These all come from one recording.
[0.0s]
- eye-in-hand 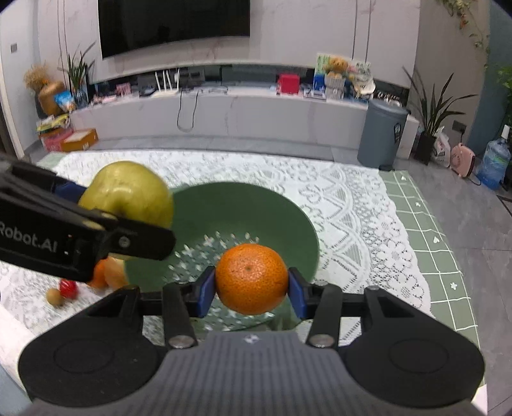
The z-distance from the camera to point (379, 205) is 16.0 in.
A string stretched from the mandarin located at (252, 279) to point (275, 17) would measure 68.2 in.
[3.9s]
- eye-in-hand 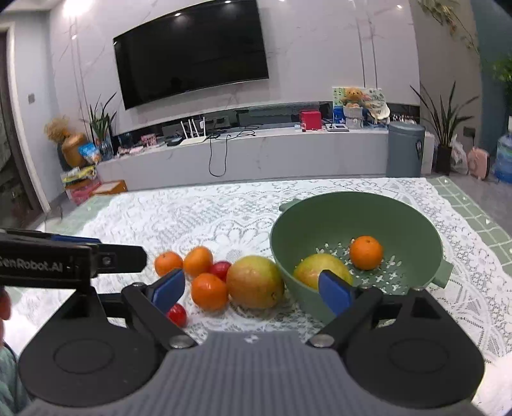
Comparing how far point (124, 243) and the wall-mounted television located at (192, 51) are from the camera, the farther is the wall-mounted television located at (192, 51).
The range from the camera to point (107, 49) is 58.1 in.
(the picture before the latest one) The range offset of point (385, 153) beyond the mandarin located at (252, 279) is 43.9 in.
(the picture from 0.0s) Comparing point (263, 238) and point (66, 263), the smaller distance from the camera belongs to point (66, 263).
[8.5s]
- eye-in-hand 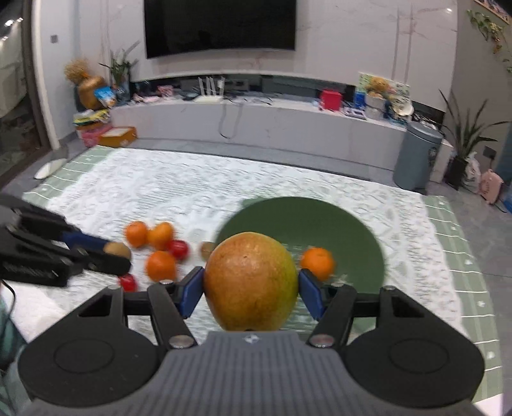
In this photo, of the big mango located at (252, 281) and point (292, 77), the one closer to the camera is the big mango located at (252, 281).
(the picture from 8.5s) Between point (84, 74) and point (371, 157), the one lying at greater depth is point (84, 74).
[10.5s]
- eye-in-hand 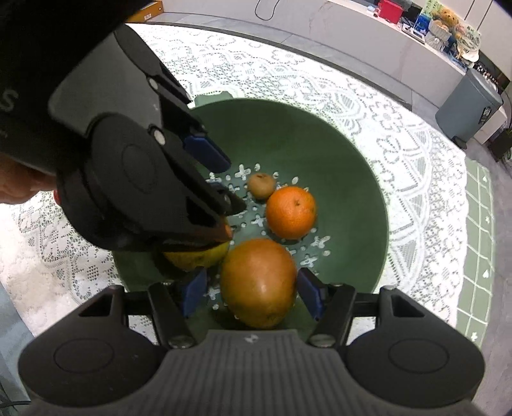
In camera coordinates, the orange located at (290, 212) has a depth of 7.9 in.
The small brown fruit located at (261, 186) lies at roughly 8.9 in from the camera.
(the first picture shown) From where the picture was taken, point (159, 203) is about 5.2 in away.
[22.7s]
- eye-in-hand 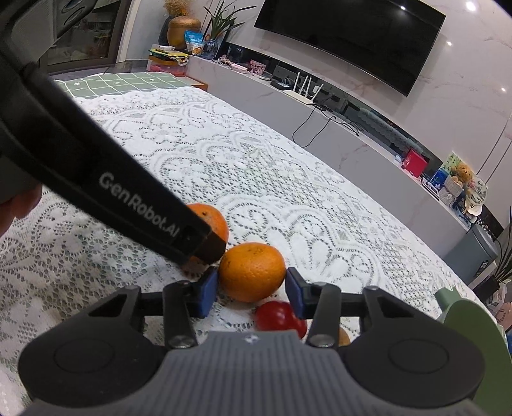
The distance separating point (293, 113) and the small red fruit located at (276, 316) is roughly 58.4 in.
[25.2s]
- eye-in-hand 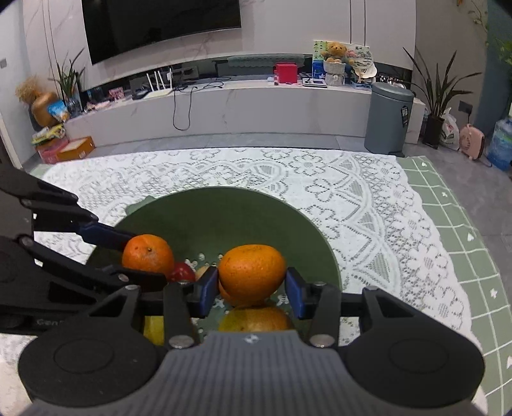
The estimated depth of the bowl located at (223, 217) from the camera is 9.2 in.
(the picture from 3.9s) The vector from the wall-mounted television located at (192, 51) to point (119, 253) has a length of 70.6 in.
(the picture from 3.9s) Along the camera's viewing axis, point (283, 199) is 20.0 in out.
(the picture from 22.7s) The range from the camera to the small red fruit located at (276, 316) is 5.5 in.
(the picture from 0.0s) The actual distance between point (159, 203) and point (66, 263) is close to 3.0 in.
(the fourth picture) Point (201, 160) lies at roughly 7.0 in from the camera.
